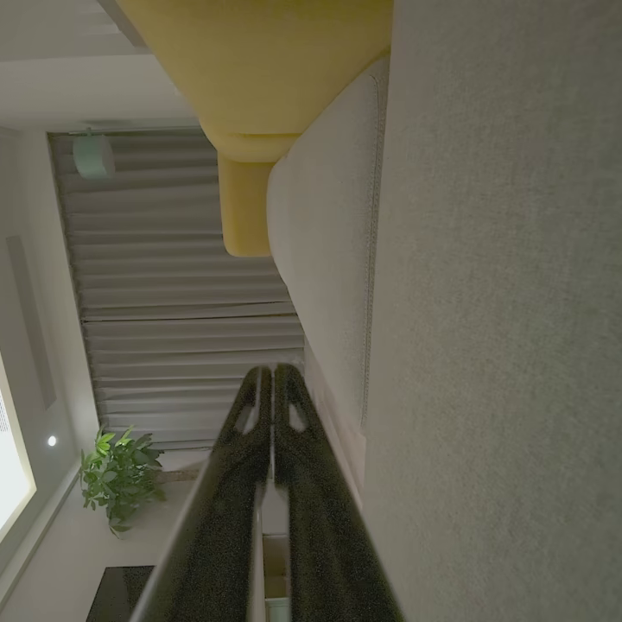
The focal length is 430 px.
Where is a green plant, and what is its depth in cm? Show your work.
Location: (119, 467)
Edge pixels: (85, 504), (152, 447)
Apparent span = √((152 - 85)² + (504 - 447)²) = 88 px
Actual span ≈ 70.8 cm
Distance from the camera = focal length · actual span / apparent span = 430 · 70.8 / 88 = 346.0 cm
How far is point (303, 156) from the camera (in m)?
0.987
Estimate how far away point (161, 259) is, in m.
3.759
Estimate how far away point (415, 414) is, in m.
0.288
